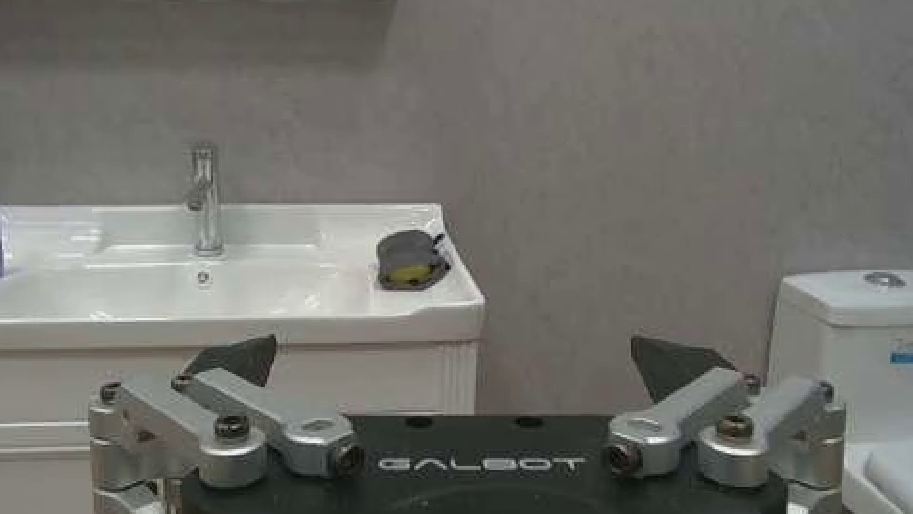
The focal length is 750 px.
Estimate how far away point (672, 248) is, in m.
1.452
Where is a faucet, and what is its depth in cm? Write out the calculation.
Position in the image: (204, 202)
Edges: (200, 142), (207, 255)
Span in pixels = sqrt((207 - 200)^2 + (255 - 142)^2) = 113 px
Physical span: about 19.4 cm
Depth = focal length * physical span / span in pixels = 750 * 19.4 / 113 = 128.8 cm
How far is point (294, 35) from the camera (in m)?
1.305
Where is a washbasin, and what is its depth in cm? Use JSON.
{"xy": [96, 277], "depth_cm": 121.3}
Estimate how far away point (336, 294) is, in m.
1.186
